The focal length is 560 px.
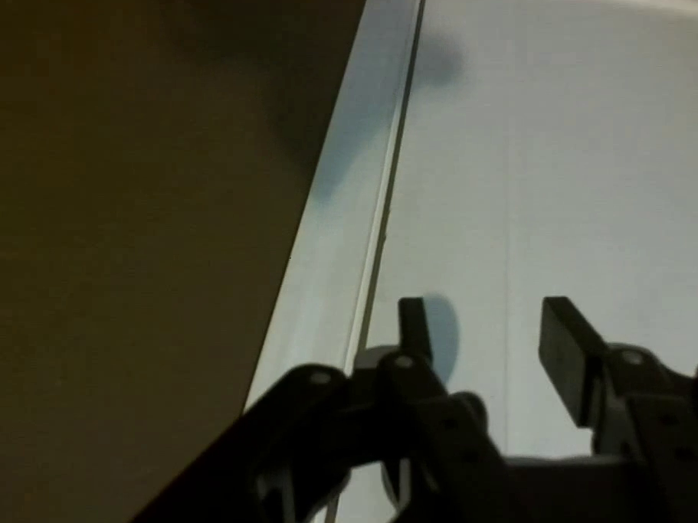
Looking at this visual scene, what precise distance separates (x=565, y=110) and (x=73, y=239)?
17.87 inches

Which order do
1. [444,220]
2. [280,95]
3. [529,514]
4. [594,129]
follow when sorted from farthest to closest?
1. [280,95]
2. [594,129]
3. [444,220]
4. [529,514]

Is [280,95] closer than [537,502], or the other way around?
[537,502]

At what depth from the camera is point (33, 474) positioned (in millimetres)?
355

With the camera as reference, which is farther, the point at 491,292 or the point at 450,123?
the point at 450,123

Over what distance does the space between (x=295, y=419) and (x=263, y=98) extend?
1.756 feet

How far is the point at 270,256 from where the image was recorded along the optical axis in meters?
0.476

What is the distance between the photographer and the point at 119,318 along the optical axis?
1.398 ft

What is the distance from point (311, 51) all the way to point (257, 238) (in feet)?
0.895

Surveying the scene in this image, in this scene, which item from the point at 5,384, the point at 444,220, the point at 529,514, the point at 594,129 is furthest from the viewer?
the point at 594,129

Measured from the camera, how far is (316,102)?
598 mm

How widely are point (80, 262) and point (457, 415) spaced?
16.64 inches

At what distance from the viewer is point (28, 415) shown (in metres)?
0.376

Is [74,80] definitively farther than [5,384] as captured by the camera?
Yes

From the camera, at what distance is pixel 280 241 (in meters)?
0.486

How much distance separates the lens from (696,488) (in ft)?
0.249

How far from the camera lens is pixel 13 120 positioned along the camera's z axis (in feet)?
1.777

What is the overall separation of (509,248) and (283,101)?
29.6 cm

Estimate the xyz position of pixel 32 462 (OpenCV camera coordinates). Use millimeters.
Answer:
(-195, 125, 358)

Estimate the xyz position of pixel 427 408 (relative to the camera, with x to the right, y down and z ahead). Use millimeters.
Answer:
(14, 27, 101)

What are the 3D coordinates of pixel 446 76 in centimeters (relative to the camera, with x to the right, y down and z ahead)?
(9.8, -18.7, 56.3)

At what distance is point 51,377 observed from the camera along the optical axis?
394mm

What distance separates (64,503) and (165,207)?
24.3 centimetres
